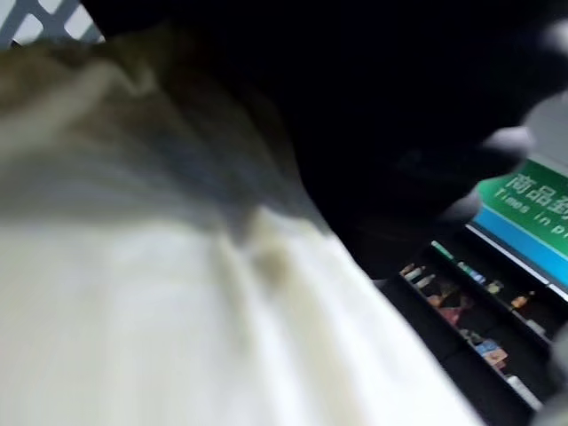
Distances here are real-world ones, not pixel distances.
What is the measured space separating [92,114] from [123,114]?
11 millimetres

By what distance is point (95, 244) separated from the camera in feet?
0.311

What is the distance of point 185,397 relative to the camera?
7.9 centimetres

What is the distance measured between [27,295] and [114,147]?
0.053m

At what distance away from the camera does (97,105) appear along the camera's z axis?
0.323 ft

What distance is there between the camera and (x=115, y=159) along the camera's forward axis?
0.293 ft

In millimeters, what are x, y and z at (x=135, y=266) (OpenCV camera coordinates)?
(-55, 16, 95)

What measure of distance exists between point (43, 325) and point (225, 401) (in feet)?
0.194

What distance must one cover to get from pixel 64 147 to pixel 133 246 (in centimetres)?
4.4

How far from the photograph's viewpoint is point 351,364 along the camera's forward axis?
9.4 cm

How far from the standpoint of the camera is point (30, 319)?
0.079 metres

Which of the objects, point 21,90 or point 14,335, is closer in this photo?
point 14,335

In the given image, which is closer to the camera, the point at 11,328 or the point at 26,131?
the point at 11,328

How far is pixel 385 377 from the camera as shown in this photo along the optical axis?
96 millimetres

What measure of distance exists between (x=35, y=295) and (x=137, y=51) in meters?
0.101

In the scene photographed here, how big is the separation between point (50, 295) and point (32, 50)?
0.084 m

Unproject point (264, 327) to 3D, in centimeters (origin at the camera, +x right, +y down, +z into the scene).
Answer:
(-0.9, 3.7, 9.5)

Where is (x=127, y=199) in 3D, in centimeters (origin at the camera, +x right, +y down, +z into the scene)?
(-5.2, -0.7, 8.5)

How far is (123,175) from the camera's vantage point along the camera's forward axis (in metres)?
0.087

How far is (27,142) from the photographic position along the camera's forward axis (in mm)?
105
